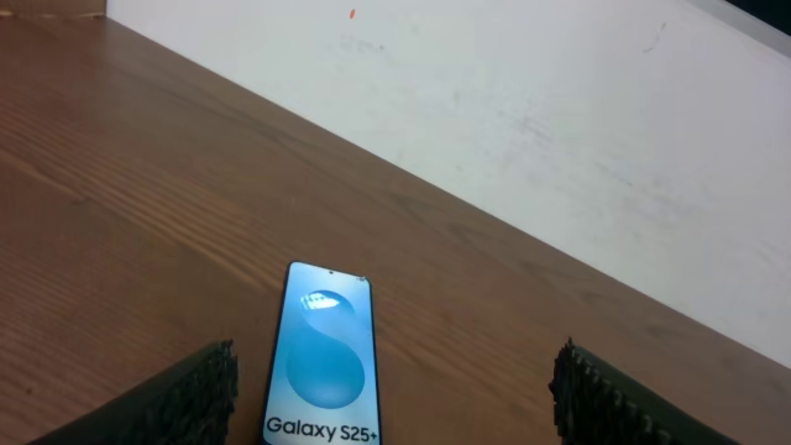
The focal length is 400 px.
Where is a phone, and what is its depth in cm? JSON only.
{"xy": [323, 387], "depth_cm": 26.3}
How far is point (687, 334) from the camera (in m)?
0.591
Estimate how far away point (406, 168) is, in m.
0.628
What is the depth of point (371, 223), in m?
0.465
